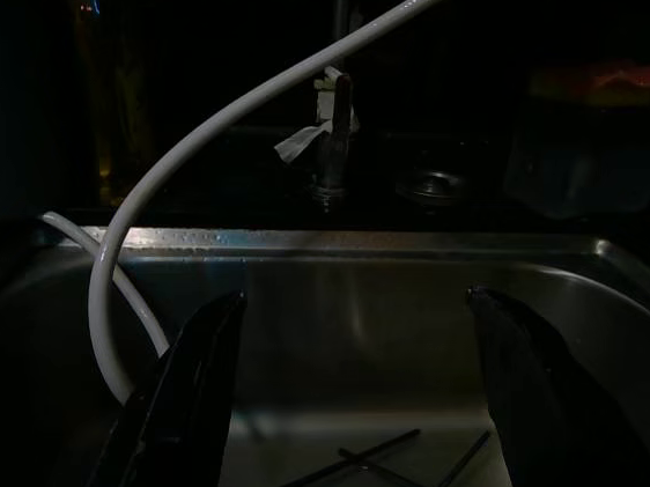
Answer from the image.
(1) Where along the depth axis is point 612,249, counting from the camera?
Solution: 43.7 cm
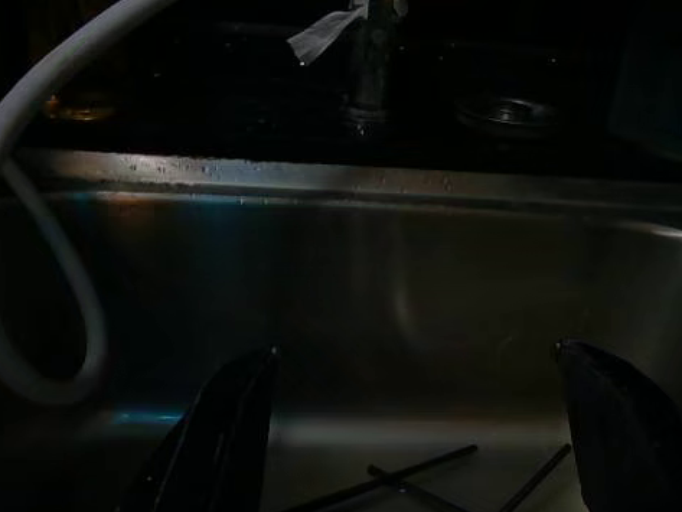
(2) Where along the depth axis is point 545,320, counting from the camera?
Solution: 40.2 cm
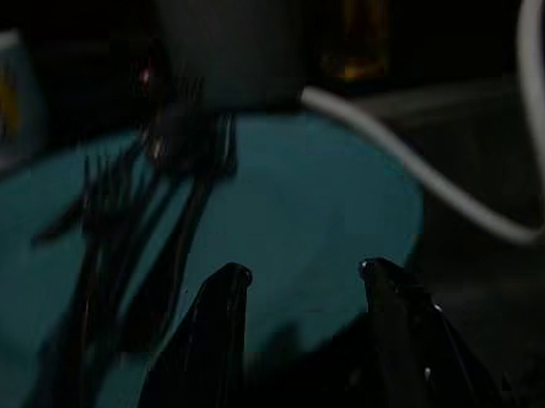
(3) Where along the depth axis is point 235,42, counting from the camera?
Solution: 36.3 cm
